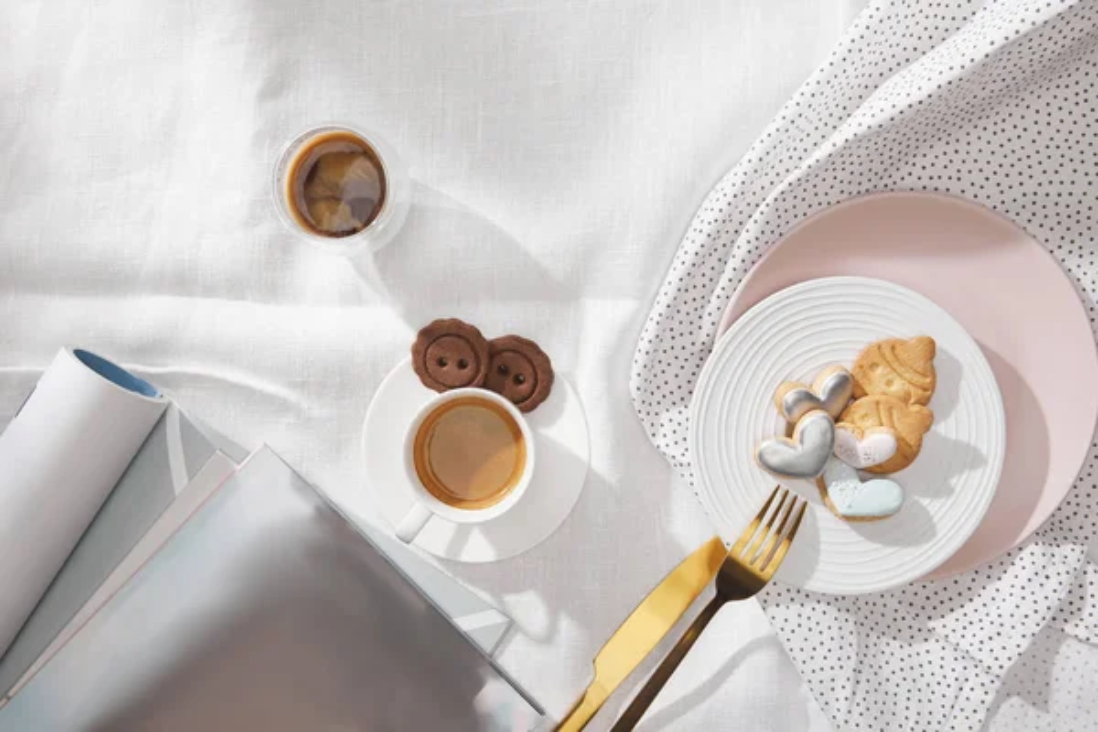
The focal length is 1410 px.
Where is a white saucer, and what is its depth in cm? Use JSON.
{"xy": [515, 522], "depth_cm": 79.5}
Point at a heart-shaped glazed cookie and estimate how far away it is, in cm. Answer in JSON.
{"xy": [815, 394], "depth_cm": 72.5}
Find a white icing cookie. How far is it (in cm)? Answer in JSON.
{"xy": [859, 495], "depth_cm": 71.6}
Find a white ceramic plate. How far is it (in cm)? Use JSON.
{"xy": [807, 350], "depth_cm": 73.4}
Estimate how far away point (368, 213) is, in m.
0.803
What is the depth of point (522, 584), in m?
0.805
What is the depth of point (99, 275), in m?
0.840
